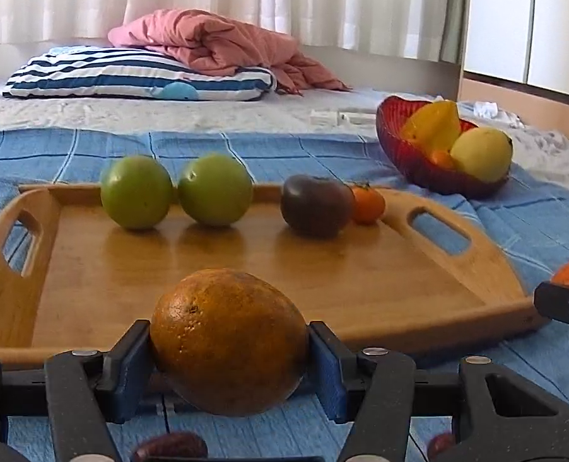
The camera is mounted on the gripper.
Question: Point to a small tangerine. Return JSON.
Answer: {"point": [368, 204]}

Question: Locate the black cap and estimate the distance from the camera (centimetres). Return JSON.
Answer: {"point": null, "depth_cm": null}

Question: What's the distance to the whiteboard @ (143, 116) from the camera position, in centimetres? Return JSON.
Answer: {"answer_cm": null}

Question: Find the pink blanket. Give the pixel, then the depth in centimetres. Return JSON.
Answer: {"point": [216, 46], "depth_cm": 113.1}

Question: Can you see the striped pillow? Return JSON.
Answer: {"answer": true}

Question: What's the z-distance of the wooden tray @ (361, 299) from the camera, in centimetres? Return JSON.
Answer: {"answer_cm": 31.1}

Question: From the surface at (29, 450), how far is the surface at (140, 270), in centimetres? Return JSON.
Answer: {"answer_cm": 16.4}

